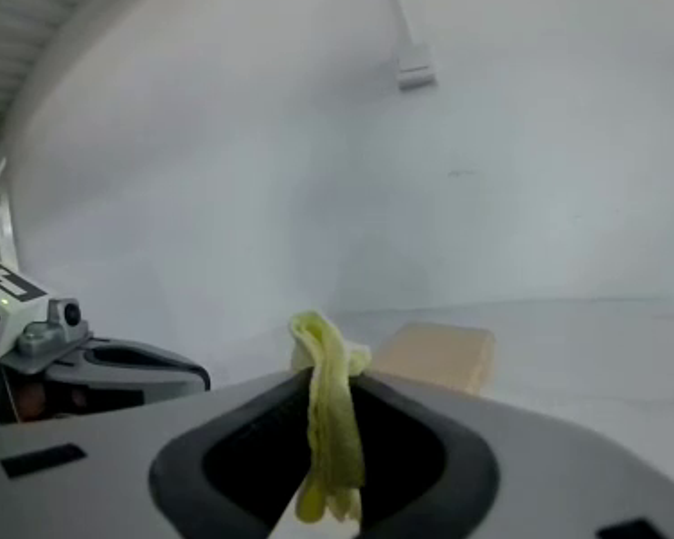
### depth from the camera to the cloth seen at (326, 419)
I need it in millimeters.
That's 95 millimeters.

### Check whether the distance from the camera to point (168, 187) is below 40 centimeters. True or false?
False

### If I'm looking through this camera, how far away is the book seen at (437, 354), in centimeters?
Close to 39.2 centimeters.

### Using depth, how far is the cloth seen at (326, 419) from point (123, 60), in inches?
53.3 inches or so.

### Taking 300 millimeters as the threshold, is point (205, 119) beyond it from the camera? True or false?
True

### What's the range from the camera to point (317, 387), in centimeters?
I'd estimate 9.8 centimeters.

